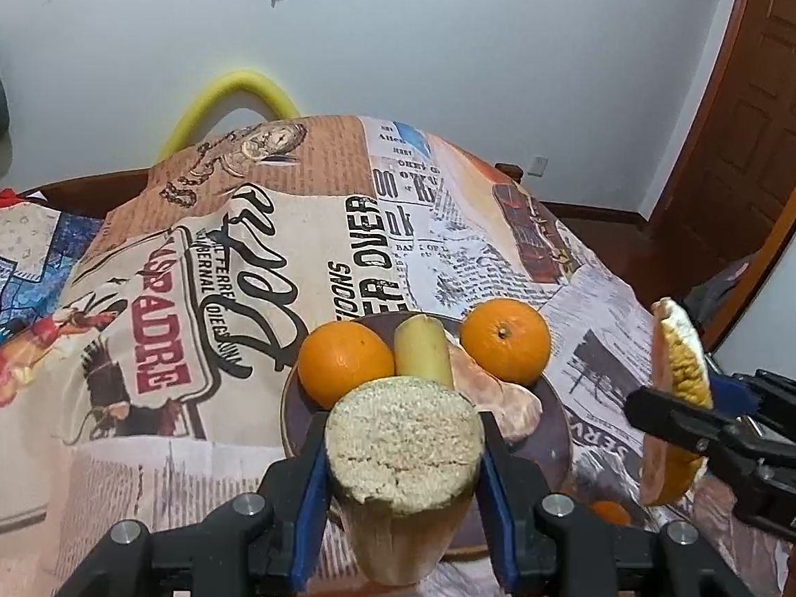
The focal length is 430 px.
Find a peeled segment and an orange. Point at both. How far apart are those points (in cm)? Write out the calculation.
Peeled segment: pixel (679, 368), depth ≈ 14.0 cm
Orange: pixel (341, 355), depth ≈ 24.9 cm
Difference across the image ≈ 14.4 cm
Depth difference = 24.9 − 14.0 = 10.9 cm
Straight-line distance = √(difference across the image² + depth difference²) = √(14.4² + 10.9²) = 18.1 cm
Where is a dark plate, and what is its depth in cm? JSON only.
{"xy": [548, 446], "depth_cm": 27.2}
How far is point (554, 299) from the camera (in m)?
0.43
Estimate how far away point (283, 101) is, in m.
1.23
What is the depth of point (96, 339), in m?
0.25
